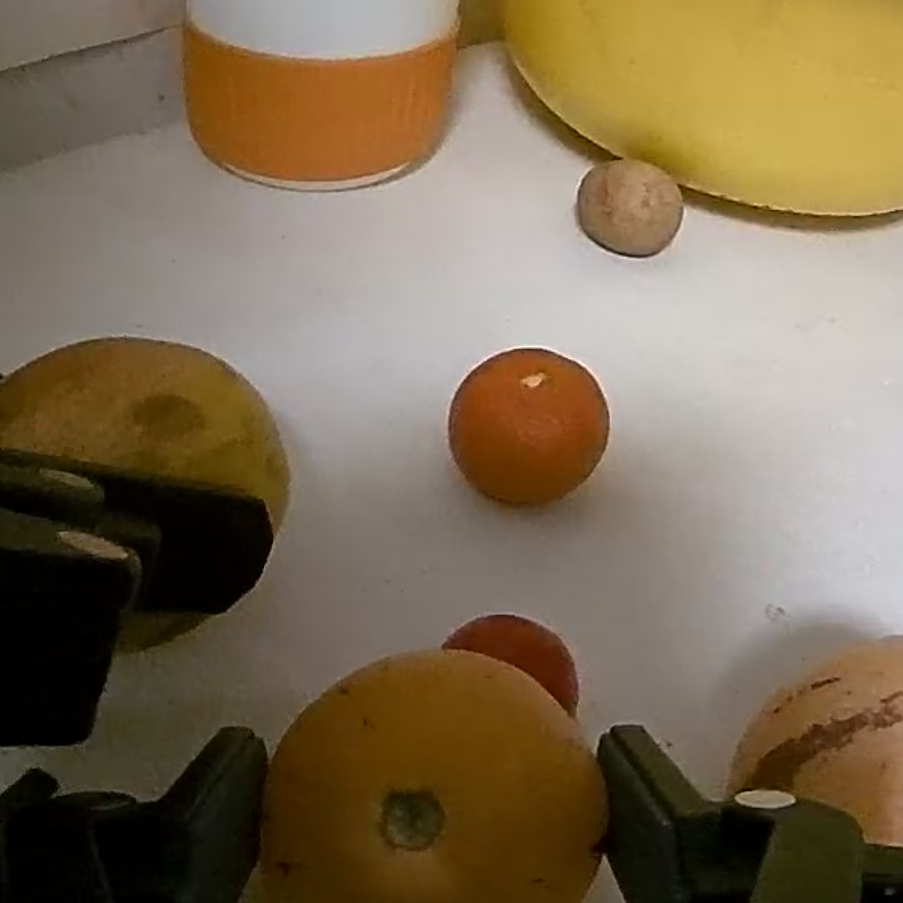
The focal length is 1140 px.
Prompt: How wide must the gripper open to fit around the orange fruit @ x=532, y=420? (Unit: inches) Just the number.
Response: 1.3

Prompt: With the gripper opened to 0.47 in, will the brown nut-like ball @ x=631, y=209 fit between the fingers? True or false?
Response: False

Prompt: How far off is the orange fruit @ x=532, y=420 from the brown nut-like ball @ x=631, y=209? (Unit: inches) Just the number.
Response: 4.0

